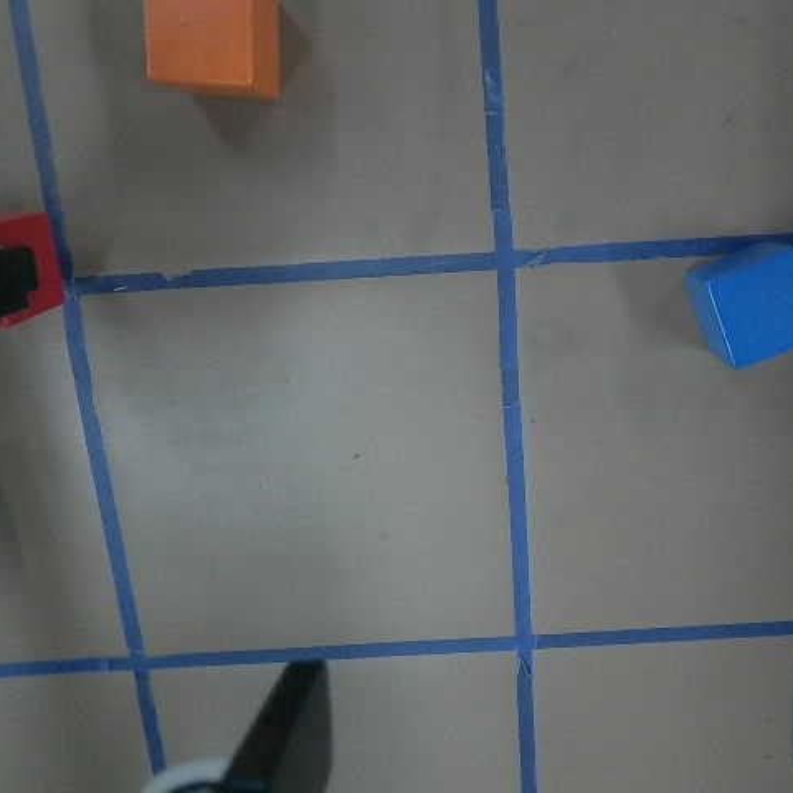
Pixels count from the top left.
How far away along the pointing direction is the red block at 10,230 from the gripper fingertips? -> 0.225 m
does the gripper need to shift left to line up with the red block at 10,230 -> Yep
